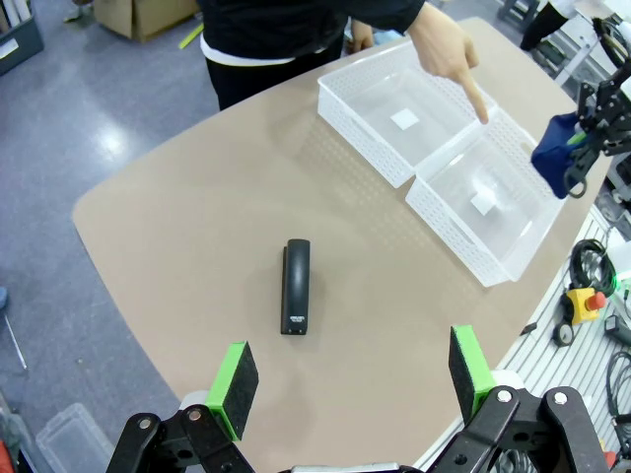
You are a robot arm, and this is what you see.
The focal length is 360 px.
Which one is more distant from the lens: the spot at pixel [554, 49] or the spot at pixel [600, 164]?
=> spot at pixel [554, 49]
Q: distance between the spot at pixel [600, 164] and the spot at pixel [91, 297] (centimetres)? Digits only.
=> 180.8
Which one is deeper in the image, the spot at pixel [91, 297] or the spot at pixel [299, 452]?
=> spot at pixel [91, 297]
What is the depth value of the spot at pixel [403, 40] (centimetres)? Digits only.
=> 73.8
Can you tell if the spot at pixel [543, 48] is closer to the camera than the spot at pixel [158, 216]? Write 1 for yes and 0 for no.
=> 0
Next, the distance between the spot at pixel [403, 40] and the spot at pixel [543, 48]. Measure in centimetres. Digits only.
=> 292.0
Find the real distance, not the image one, between the spot at pixel [299, 452] and the spot at pixel [554, 49]. Measure in centimetres. Digits only.
=> 374.0
